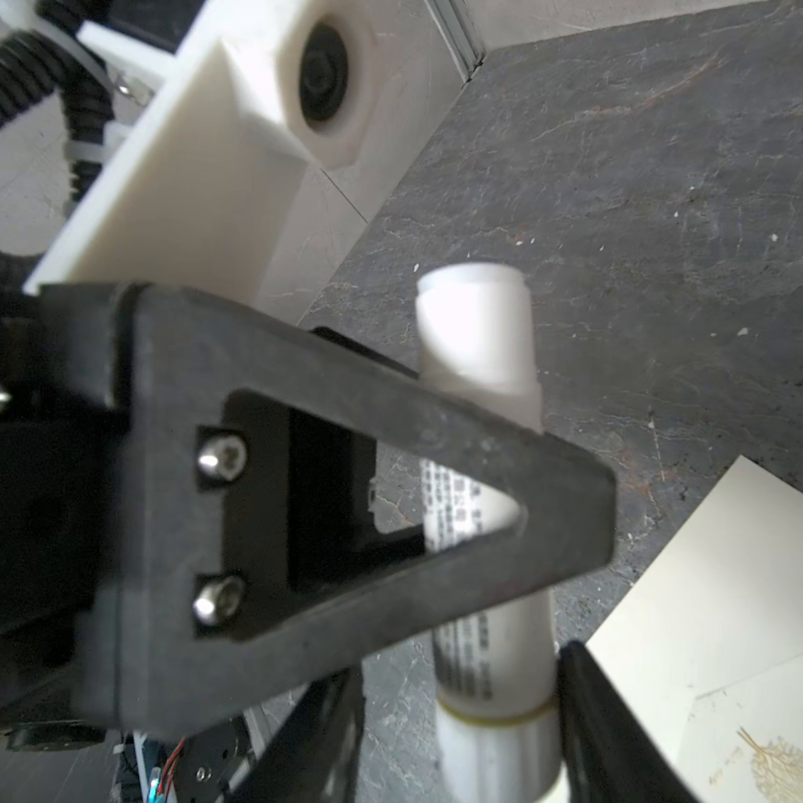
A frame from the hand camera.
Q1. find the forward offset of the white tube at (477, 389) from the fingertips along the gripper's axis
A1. 0.013 m

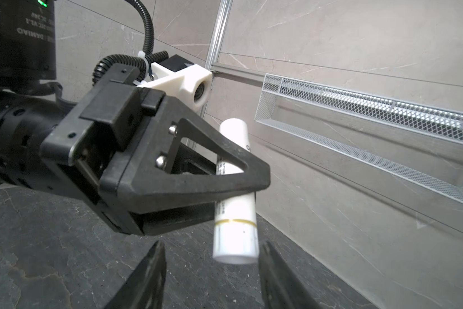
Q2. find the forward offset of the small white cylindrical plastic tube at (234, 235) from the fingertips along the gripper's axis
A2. 0.006 m

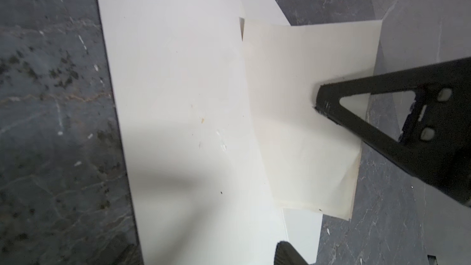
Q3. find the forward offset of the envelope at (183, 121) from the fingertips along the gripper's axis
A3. 0.052 m

